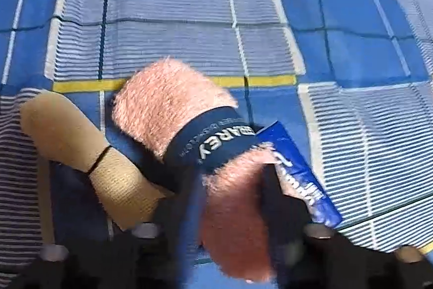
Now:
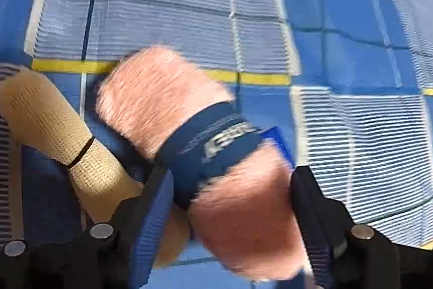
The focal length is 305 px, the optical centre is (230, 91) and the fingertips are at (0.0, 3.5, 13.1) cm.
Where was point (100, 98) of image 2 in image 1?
[114, 108]
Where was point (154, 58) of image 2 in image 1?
[159, 70]
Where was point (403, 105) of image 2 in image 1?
[414, 92]
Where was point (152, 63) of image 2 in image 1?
[157, 74]
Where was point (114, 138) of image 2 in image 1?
[129, 144]
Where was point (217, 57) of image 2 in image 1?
[225, 64]
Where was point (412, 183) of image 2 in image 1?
[431, 167]
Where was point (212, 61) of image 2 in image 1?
[220, 69]
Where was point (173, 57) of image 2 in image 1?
[178, 68]
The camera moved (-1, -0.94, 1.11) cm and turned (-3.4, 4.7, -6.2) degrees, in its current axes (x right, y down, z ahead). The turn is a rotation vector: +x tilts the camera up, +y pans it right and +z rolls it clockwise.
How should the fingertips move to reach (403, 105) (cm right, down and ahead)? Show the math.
Same point in image 1: (414, 92)
Lens distortion: too large to triangulate
Depth by eye ≈ 25.6 cm
Right of the camera ≈ 16.4 cm
Down from the camera ≈ 1.3 cm
Offset = (right, down, depth) - fingertips = (16.4, 1.3, 25.6) - (0.0, 3.5, 13.1) = (16.4, -2.2, 12.5) cm
Between the fingers? no
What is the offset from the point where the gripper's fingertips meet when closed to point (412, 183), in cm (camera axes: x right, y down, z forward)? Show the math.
Same point in image 1: (431, 167)
Lens distortion: too large to triangulate
Depth by eye ≈ 23.2 cm
Right of the camera ≈ 16.5 cm
Down from the camera ≈ 8.3 cm
Offset = (right, down, depth) - fingertips = (16.5, 8.3, 23.2) - (0.0, 3.5, 13.1) = (16.5, 4.8, 10.1) cm
Between the fingers? no
